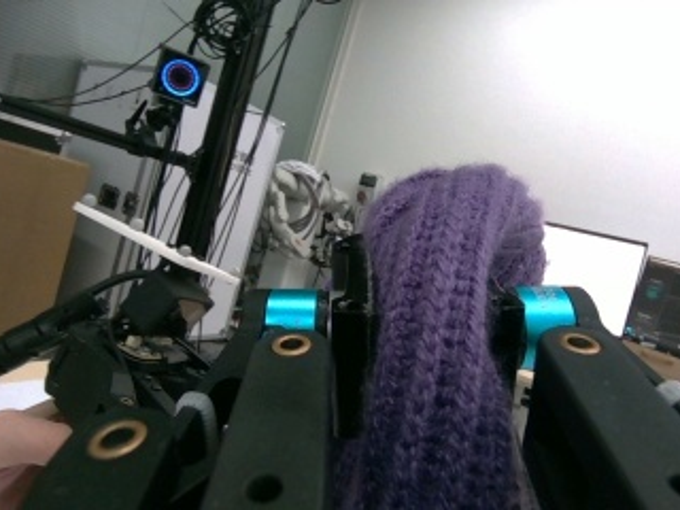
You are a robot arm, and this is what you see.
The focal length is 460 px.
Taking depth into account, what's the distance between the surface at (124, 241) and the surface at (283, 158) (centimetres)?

173.1cm or so.

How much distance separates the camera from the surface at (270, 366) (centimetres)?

6.4cm from the camera.

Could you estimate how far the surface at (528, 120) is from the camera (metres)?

The surface at (528, 120) sits about 2.961m away.

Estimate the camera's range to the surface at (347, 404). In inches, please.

About 3.4in.

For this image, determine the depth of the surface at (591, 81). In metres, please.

That's 2.778m.

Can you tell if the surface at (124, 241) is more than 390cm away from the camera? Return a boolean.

false

